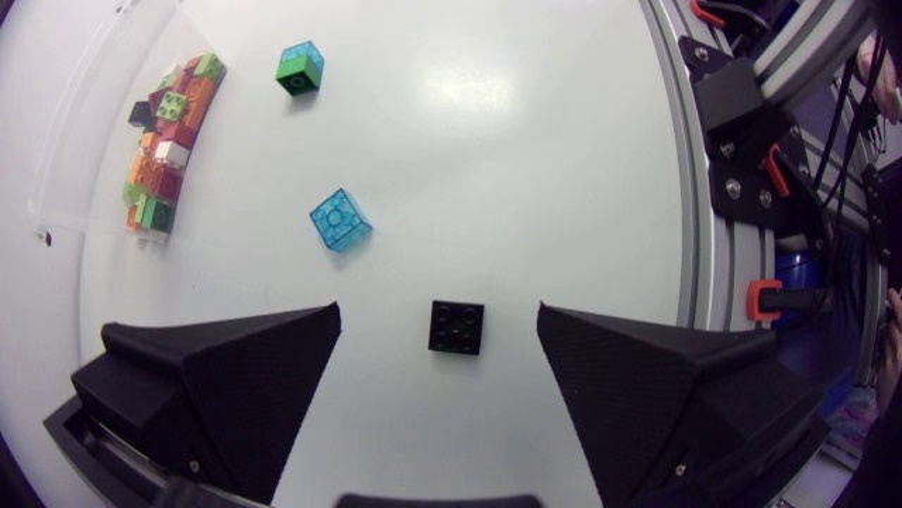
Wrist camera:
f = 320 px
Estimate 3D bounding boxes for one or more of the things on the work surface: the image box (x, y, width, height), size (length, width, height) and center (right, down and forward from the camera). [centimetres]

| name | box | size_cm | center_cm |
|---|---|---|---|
| translucent blue toy brick | [310, 189, 62, 64] | [3.5, 3.3, 2.0] | [-7.7, -2.2, 21.7] |

